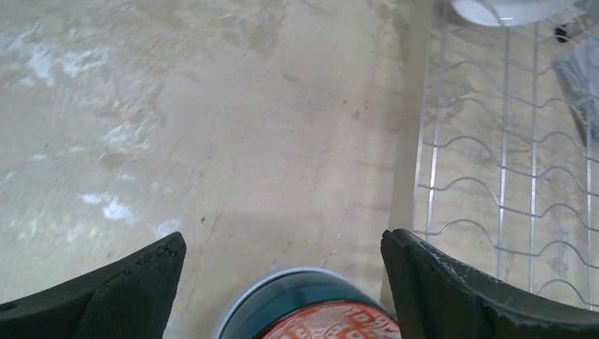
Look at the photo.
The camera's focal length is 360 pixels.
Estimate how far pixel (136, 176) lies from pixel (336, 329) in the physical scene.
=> 176mm
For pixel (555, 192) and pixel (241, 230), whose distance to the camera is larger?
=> Pixel (555, 192)
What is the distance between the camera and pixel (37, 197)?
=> 241mm
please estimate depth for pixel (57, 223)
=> 242mm
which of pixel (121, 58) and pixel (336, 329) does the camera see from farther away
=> Pixel (121, 58)
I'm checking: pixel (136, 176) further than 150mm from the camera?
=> Yes
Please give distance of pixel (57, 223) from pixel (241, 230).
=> 124mm
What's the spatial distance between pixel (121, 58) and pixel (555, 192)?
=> 480mm
